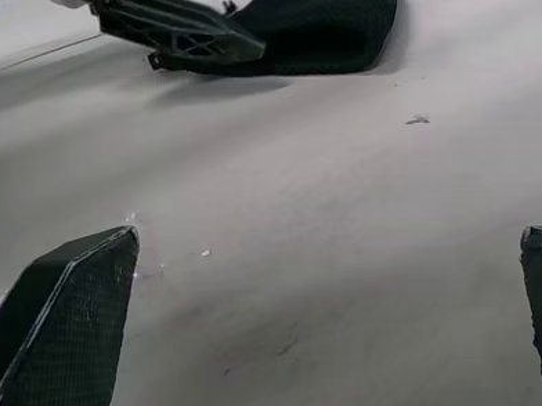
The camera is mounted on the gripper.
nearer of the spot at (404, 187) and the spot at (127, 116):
the spot at (404, 187)
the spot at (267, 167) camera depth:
19.8 cm
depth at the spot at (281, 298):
14.5 cm
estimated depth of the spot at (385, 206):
16.8 cm
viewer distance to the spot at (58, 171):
22.7 cm
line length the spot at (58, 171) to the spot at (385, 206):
13.8 cm
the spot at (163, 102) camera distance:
26.0 cm
